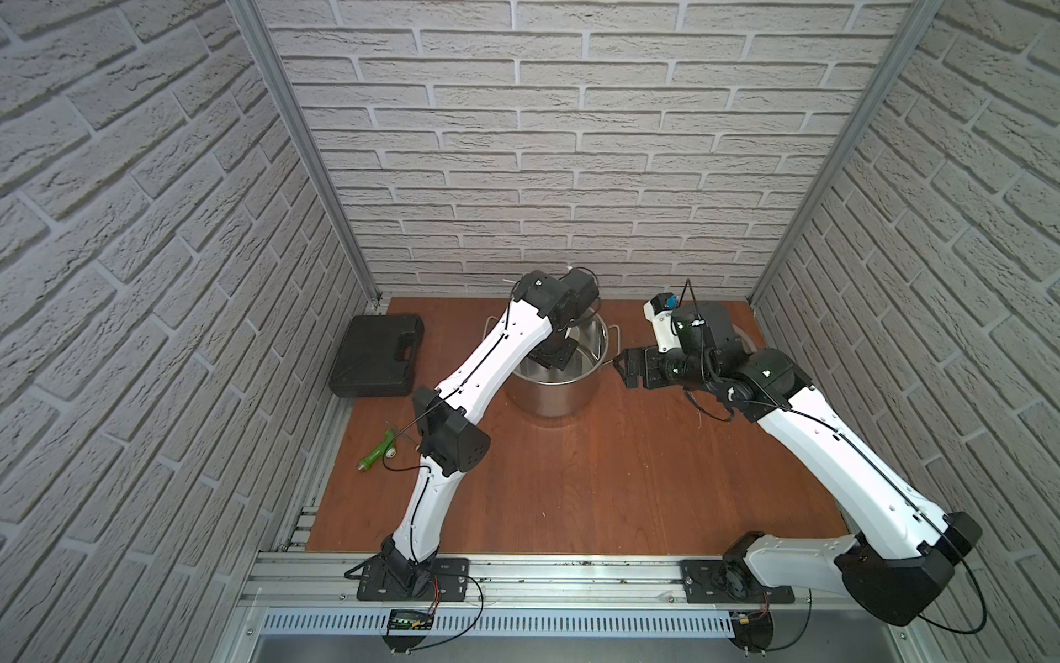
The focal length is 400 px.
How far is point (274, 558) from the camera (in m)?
0.791
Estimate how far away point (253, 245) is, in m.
0.743
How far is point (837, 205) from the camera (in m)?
0.934
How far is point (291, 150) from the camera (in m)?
0.868
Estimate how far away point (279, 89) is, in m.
0.797
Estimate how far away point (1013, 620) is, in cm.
57.8
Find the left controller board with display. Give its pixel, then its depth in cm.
(398, 618), 73.5 cm
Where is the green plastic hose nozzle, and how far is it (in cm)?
(380, 450), 89.6 cm
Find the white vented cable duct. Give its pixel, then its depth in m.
(271, 624), 0.711 m
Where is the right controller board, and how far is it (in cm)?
(753, 629), 71.1 cm
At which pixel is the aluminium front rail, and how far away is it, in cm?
(497, 582), 77.0 cm
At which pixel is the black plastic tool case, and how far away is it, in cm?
(378, 353), 102.0 cm
